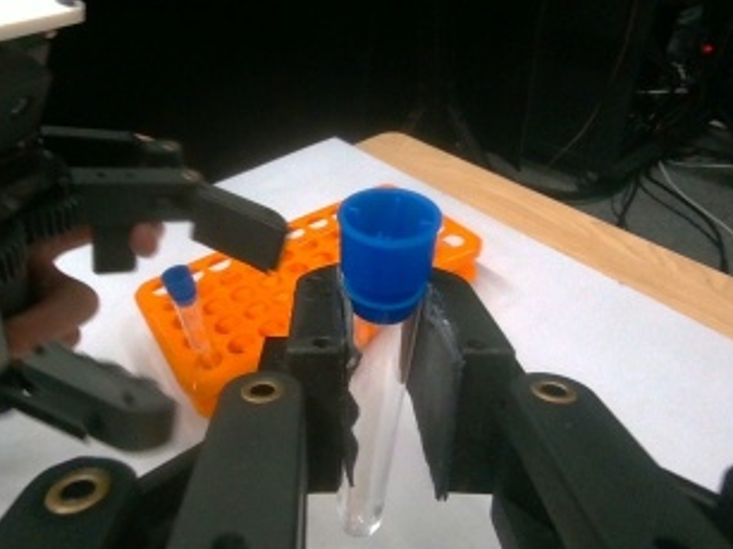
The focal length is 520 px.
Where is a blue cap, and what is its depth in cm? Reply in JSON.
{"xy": [387, 218], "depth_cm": 7.5}
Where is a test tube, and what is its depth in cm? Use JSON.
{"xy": [177, 278], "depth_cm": 27.8}
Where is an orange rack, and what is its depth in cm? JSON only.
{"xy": [244, 294], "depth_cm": 37.7}
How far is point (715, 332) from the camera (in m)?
0.362
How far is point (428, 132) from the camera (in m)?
1.692
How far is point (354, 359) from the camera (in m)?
0.082
